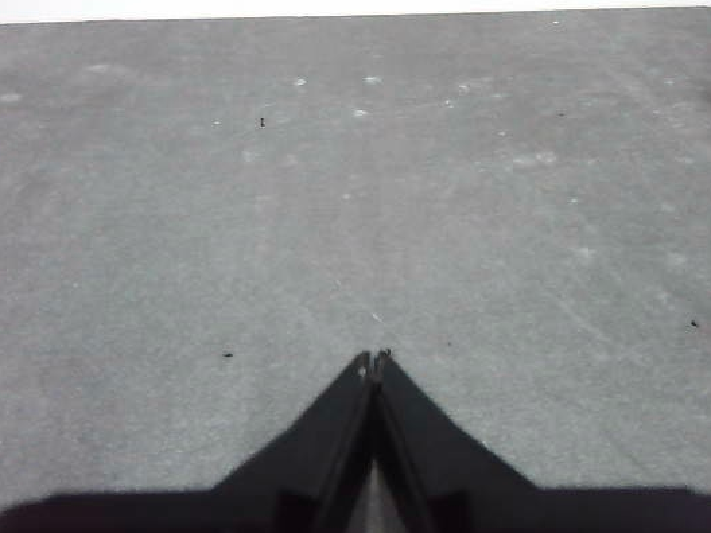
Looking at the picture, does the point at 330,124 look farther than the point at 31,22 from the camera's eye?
No

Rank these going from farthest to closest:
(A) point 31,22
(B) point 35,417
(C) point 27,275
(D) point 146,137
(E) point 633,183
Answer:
(A) point 31,22, (D) point 146,137, (E) point 633,183, (C) point 27,275, (B) point 35,417

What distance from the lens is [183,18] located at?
2.206ft

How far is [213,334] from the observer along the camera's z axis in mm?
287

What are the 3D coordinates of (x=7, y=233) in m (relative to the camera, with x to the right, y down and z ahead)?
(-0.196, -0.019, 0.353)

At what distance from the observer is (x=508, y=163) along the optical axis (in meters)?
0.413

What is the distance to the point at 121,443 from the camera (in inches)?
9.50

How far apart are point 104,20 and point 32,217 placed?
0.393m

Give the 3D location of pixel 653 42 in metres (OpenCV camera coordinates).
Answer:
(0.297, -0.224, 0.598)

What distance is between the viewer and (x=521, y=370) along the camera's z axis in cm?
26.6

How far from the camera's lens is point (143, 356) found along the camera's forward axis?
10.91 inches

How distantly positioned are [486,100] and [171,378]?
1.142 ft

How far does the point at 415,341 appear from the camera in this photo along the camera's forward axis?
28.1 cm

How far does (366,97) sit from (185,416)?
0.331 metres

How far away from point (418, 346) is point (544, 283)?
3.21 inches

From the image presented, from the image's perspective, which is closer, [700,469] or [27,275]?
[700,469]

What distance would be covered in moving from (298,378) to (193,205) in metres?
0.158

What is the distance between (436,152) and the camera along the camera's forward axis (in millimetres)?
426

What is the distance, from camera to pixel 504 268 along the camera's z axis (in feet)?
1.059

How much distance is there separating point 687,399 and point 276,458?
224 mm

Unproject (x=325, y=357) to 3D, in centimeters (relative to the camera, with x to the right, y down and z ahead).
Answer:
(-1.3, 4.1, 27.4)

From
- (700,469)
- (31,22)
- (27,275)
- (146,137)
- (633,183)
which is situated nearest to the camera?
(700,469)

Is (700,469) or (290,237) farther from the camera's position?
(290,237)
